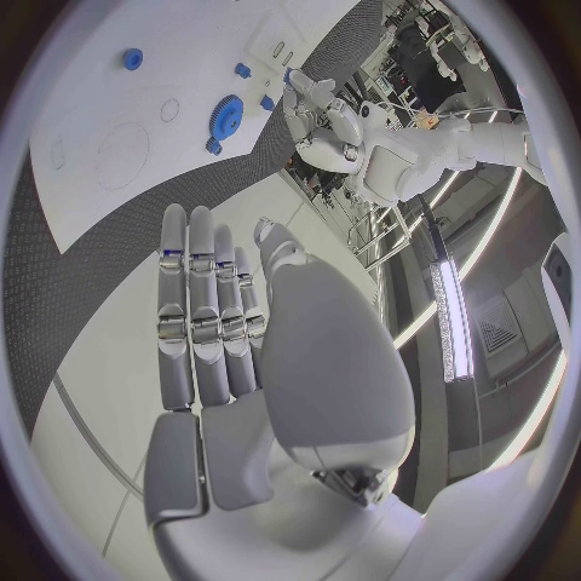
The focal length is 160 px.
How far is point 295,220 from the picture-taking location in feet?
4.055

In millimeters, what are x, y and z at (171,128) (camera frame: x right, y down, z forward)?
(-116, -134, 113)

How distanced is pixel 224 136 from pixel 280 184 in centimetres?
108.4

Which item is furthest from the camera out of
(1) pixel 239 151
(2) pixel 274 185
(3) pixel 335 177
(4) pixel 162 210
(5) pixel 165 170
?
(3) pixel 335 177

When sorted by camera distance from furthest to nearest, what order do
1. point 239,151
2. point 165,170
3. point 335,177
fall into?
point 335,177
point 239,151
point 165,170

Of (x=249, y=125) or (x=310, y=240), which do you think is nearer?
(x=249, y=125)

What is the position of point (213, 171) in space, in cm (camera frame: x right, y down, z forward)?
(-12.6, -17.1, 24.8)

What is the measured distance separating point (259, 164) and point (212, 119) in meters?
0.286

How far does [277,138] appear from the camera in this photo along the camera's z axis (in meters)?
0.371

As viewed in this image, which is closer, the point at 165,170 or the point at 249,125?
the point at 165,170

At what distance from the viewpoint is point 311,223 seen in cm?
129.5

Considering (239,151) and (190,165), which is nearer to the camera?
(190,165)

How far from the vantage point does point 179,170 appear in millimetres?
171

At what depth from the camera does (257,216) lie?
1.097m

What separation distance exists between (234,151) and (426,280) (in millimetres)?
3445

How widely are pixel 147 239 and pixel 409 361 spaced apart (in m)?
3.100

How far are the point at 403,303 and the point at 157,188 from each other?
337.4 centimetres

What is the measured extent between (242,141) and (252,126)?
1.12 inches

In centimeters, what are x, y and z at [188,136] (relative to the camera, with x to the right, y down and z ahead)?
(-11.2, -14.6, 14.1)

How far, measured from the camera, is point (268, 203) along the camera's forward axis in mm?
1136

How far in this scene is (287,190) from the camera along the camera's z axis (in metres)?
1.172

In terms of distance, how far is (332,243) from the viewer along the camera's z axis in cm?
138.7

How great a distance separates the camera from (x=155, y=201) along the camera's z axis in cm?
16.9
